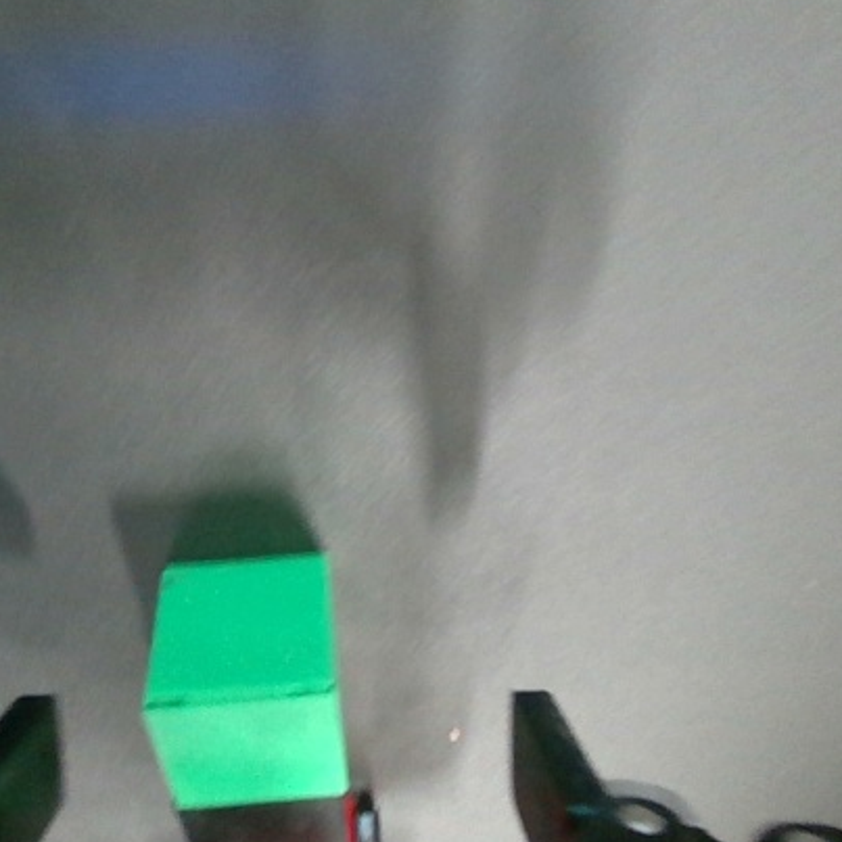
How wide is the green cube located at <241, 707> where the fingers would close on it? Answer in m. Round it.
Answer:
0.03 metres
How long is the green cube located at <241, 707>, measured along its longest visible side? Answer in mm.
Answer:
47 millimetres
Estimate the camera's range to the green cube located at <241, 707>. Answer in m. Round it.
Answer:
0.14 metres
